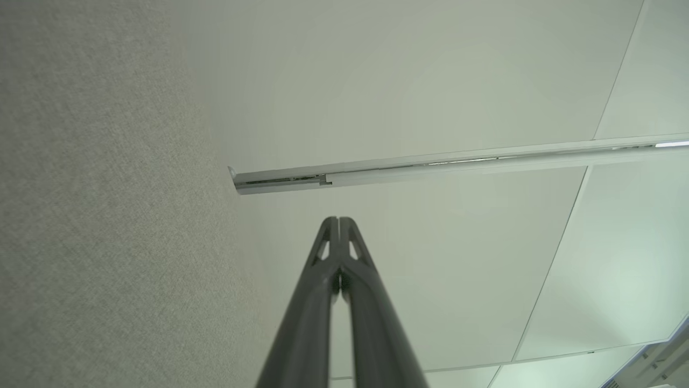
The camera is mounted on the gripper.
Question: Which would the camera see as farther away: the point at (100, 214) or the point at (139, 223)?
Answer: The point at (139, 223) is farther.

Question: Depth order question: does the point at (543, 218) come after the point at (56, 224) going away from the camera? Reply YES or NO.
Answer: YES

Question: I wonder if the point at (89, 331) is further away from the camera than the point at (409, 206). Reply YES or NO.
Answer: NO

